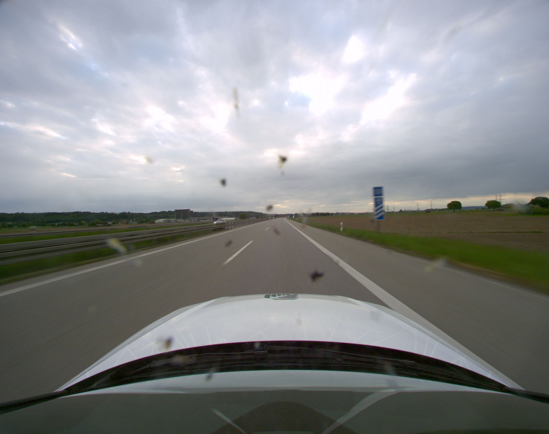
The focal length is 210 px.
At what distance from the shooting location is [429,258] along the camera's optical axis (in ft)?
23.8

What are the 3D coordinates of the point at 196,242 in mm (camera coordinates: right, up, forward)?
(-5169, -1638, 12882)

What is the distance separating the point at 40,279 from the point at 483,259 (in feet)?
39.0

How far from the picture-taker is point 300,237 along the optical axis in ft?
48.7

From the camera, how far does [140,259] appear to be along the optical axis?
7.64m

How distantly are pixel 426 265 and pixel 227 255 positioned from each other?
6.92 meters

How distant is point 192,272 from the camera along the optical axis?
18.6 feet

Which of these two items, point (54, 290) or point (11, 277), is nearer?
point (54, 290)

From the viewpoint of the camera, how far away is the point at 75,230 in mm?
22558

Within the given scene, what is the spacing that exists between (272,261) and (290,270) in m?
1.39

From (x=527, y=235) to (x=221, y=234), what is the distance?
121 ft

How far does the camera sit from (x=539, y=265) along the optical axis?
4.66 meters

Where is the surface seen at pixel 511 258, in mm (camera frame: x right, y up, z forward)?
(6599, -1186, 5816)

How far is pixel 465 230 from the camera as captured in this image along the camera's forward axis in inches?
1322

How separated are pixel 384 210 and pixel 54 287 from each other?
49.3 ft

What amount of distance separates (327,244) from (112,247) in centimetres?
1065

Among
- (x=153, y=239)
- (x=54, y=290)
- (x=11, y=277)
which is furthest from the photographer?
(x=153, y=239)

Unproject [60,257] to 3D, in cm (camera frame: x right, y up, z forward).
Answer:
(-795, -150, 750)

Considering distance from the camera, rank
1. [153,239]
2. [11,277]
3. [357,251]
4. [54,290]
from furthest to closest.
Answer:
1. [153,239]
2. [357,251]
3. [11,277]
4. [54,290]

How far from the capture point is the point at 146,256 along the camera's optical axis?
8.14 m

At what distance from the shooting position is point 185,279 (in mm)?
5137

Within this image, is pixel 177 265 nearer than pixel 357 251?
Yes

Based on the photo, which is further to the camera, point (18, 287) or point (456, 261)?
point (456, 261)
